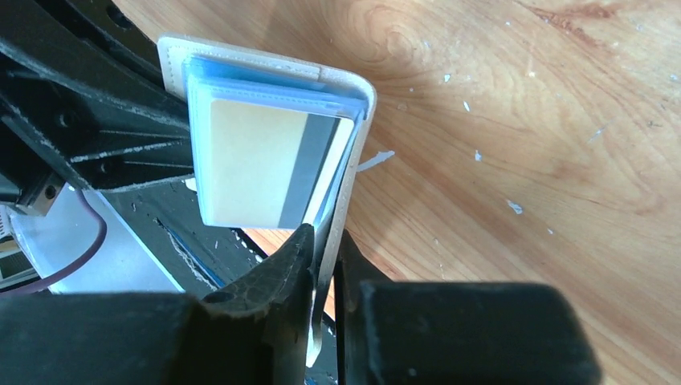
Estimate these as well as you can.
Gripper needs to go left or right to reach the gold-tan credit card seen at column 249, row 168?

left

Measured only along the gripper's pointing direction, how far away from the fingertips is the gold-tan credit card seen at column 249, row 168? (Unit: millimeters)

22 mm

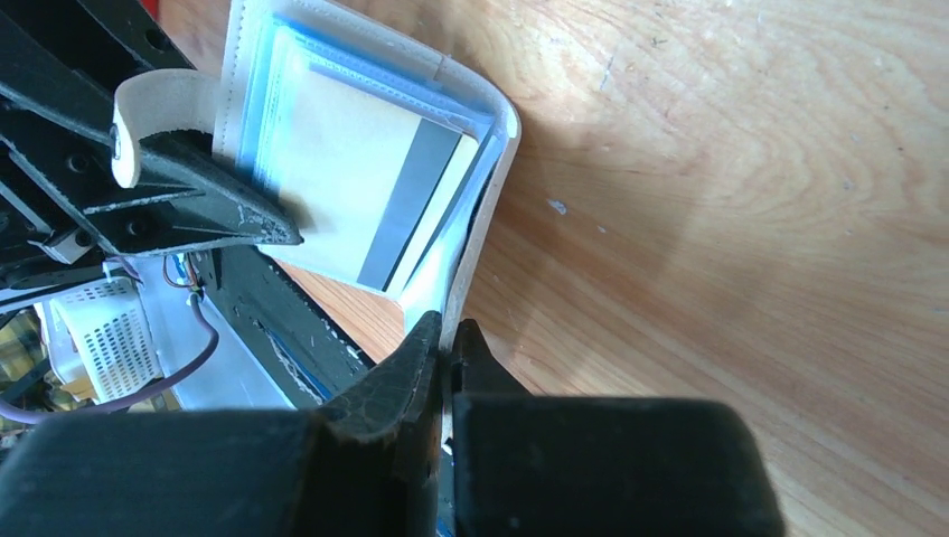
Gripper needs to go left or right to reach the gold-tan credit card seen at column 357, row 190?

left

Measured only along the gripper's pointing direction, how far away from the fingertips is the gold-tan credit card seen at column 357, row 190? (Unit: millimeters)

43 mm

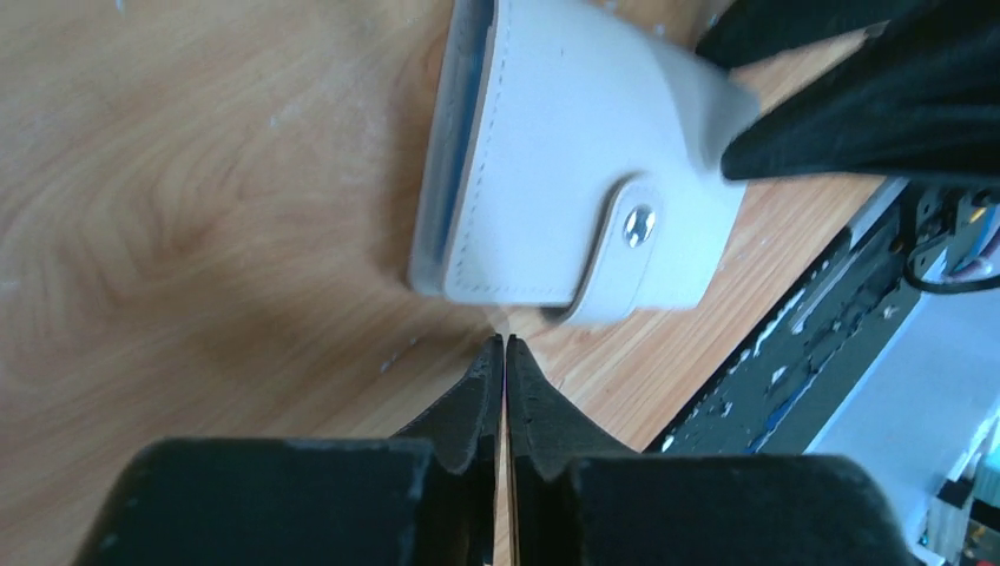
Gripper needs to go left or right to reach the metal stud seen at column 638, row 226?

right

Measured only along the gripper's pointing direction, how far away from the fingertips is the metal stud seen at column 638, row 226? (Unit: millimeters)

19 mm

